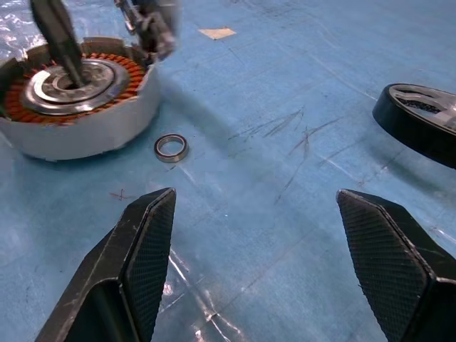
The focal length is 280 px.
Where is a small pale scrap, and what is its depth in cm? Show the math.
Pixel: (214, 33)
Edges: (204, 34), (235, 32)
Apparent size = √((235 − 204)² + (34 − 32)²) = 31 px
Physical size ≈ 3.0 cm
Distance = focal length × physical size / apparent size = 280 × 3.0 / 31 = 27.1 cm
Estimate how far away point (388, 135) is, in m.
0.18
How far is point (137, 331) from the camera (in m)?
0.06
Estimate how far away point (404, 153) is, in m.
0.17
